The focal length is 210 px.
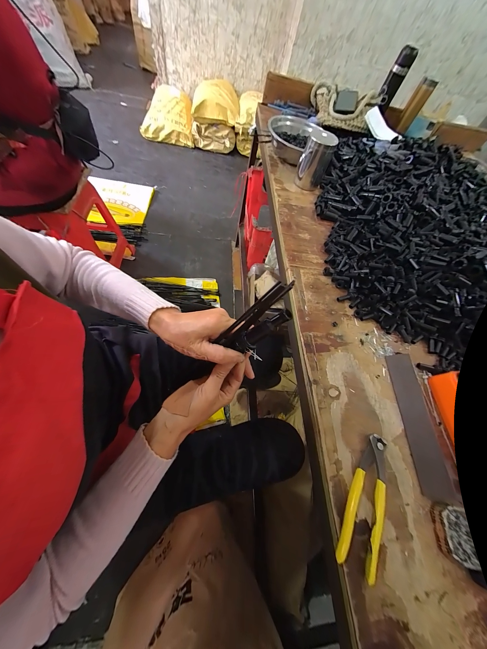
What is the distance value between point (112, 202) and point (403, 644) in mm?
2007

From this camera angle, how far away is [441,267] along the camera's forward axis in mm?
444

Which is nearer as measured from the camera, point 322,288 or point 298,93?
point 322,288

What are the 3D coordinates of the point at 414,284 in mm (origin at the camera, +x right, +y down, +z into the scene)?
(364, -85, 439)

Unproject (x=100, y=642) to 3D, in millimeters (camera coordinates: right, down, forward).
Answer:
(-421, 941, 610)

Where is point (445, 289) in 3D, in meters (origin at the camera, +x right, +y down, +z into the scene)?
(0.427, -0.075, 0.438)

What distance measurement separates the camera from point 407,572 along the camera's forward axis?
265 mm

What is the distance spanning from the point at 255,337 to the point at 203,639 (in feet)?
1.728

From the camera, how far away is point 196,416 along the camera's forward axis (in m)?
0.263

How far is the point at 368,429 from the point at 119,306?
44.1cm

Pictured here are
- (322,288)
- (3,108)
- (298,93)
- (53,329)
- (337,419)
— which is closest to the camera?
(53,329)

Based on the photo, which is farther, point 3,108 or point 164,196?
point 164,196

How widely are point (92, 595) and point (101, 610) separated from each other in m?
0.059

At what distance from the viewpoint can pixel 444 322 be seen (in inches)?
16.75

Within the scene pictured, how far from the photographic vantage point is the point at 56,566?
0.233 metres

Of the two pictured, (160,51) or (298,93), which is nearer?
(298,93)

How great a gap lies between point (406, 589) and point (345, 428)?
183mm

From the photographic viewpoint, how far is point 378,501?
28.5cm

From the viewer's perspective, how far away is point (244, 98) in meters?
1.773

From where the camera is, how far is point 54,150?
2.063 feet

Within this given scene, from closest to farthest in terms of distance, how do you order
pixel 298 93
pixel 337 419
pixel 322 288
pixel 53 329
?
pixel 53 329 → pixel 337 419 → pixel 322 288 → pixel 298 93

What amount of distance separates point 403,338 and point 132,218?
63.80 inches

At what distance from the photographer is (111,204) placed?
1.392 metres
